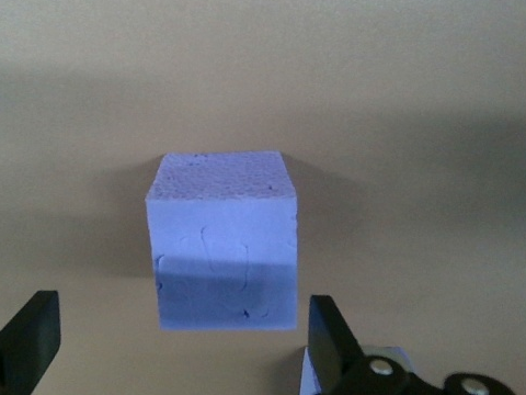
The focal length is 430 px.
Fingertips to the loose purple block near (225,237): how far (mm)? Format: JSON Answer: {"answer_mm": 34}
